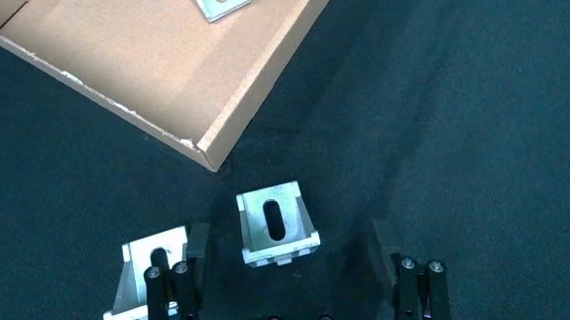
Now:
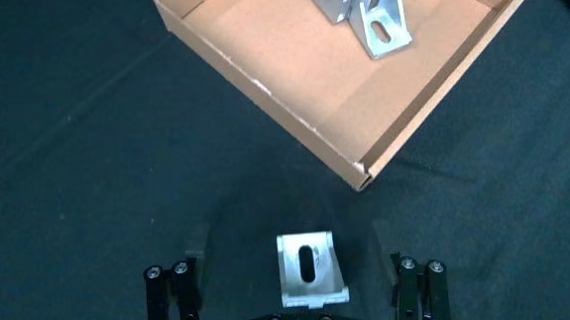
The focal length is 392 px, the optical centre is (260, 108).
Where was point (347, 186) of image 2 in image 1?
[203, 169]
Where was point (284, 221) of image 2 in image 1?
[133, 225]
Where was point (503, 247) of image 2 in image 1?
[380, 197]
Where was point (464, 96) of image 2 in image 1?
[322, 43]
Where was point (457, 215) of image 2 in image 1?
[327, 174]
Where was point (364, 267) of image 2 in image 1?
[229, 257]
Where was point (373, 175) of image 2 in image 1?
[204, 149]
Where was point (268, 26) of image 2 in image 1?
[101, 13]
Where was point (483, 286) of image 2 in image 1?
[363, 246]
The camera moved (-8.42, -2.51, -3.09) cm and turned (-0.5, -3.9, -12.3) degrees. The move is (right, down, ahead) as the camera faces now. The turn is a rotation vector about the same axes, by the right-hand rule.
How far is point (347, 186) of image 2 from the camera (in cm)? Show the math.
Same point in image 1: (203, 169)
Lens distortion: small
Corrected for the turn = (203, 169) rotated by (0.5, 3.9, 12.3) degrees = (219, 154)
Shift in x = 219 - 347 = -128 px
Pixels from centre = 219 - 260 = -41 px
Depth = (focal length * move right - pixels from centre * move ahead) / shift = (392 * (-8.42) - (-41) * (-3.09)) / (-128) = (-3300.64 - 126.69) / (-128) = -3427.33 / (-128) = 26.8 cm
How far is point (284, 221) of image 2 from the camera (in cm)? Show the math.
Same point in image 1: (133, 225)
Lens distortion: small
Corrected for the turn = (133, 225) rotated by (0.5, 3.9, 12.3) degrees = (141, 193)
Shift in x = 141 - 284 = -143 px
Pixels from centre = 141 - 260 = -119 px
Depth = (focal length * move right - pixels from centre * move ahead) / shift = (392 * (-8.42) - (-119) * (-3.09)) / (-143) = (-3300.64 - 367.71) / (-143) = -3668.35 / (-143) = 25.7 cm
